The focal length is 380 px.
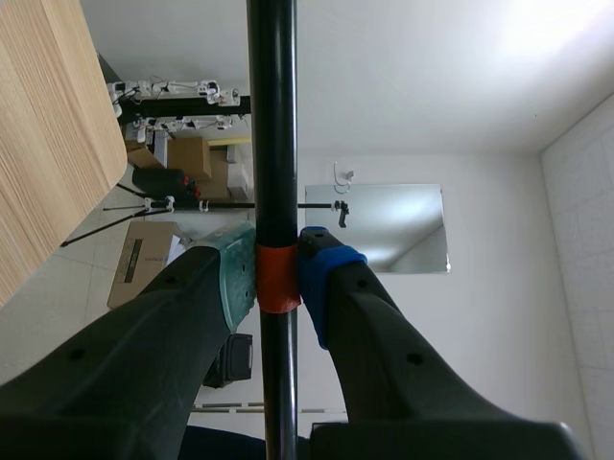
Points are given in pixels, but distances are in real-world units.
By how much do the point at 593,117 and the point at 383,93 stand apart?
1.15 m

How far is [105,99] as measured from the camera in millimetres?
507

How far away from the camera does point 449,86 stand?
1802 millimetres

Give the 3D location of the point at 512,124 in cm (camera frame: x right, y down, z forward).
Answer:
(113.6, -59.1, 211.4)

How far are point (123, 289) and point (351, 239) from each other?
1.36m

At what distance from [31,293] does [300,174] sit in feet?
5.40

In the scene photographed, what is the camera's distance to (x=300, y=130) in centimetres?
222.0

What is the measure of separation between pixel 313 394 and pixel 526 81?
1929 mm

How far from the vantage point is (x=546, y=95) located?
1854 mm

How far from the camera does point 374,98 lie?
1.91 metres

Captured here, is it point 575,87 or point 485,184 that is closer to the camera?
point 575,87

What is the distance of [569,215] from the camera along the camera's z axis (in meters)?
2.18

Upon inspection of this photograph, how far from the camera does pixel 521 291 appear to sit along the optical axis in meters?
2.26

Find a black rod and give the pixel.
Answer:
(271,115)

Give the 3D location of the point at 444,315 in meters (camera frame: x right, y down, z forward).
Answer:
(0.796, 0.533, 2.262)

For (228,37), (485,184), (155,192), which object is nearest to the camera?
(228,37)

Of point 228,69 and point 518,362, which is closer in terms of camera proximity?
point 228,69

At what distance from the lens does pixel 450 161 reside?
8.158ft
